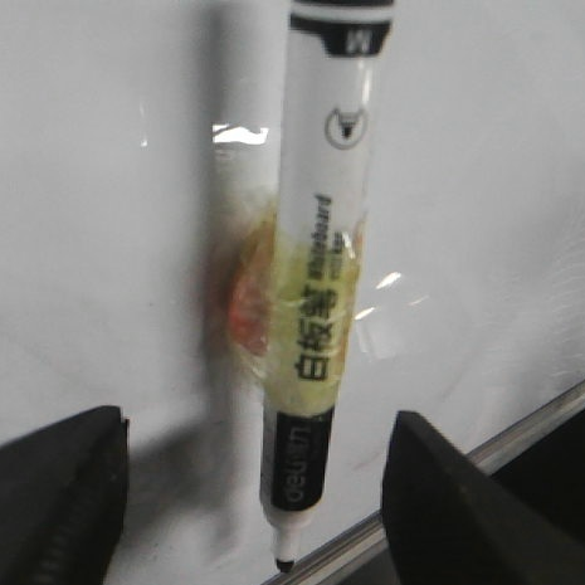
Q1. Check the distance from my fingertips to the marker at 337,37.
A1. 7cm

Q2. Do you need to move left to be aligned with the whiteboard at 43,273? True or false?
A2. true

